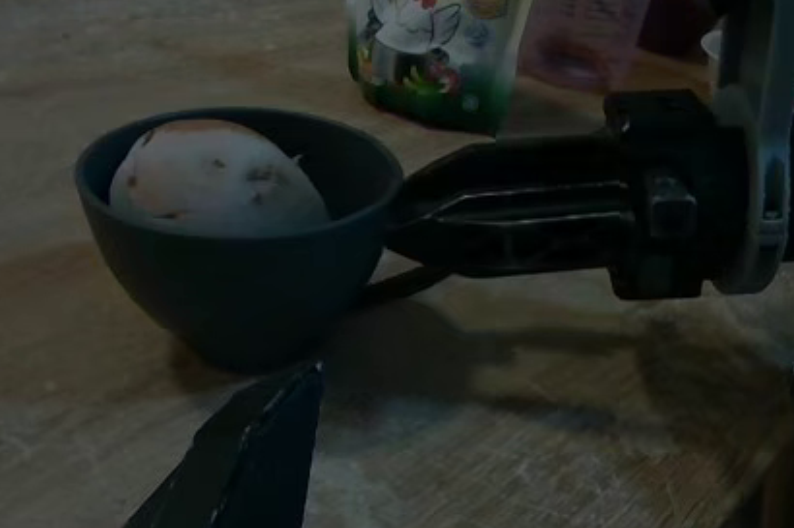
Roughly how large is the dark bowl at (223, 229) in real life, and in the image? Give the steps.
True size ≈ 8.7 cm
Edges: (77, 188), (373, 272)
Apparent size = sqrt((373 - 77)^2 + (272 - 188)^2) = 308 px
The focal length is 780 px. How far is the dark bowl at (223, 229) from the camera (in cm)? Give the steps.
Depth = focal length * true size / apparent size = 780 * 8.7 / 308 = 22.0 cm
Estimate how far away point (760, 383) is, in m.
0.293
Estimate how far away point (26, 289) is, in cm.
28.2
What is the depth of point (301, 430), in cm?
9.7
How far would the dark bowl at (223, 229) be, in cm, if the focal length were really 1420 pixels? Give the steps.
Depth = focal length * true size / apparent size = 1420 * 8.7 / 308 = 40.1 cm
